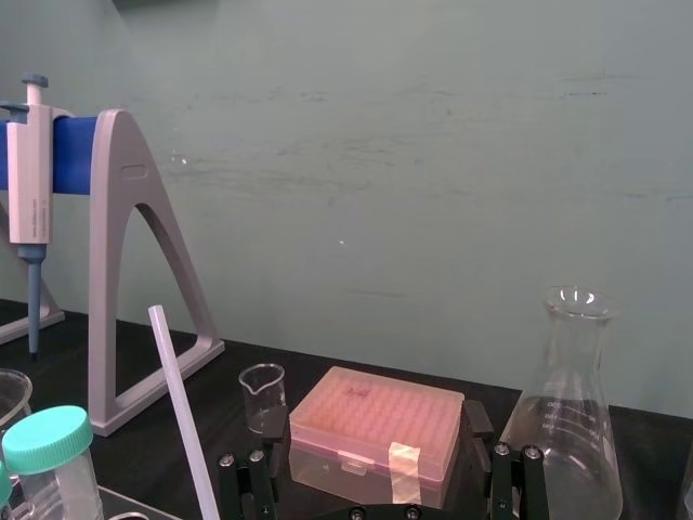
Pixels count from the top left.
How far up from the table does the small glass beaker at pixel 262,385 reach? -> 50 mm.
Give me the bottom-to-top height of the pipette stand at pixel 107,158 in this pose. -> 264 mm.
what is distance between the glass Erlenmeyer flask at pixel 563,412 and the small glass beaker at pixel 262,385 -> 246 mm.
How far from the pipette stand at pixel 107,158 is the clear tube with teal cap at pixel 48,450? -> 246 mm.
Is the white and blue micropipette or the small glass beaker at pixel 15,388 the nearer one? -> The small glass beaker.
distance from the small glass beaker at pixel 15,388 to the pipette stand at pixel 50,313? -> 415 mm.
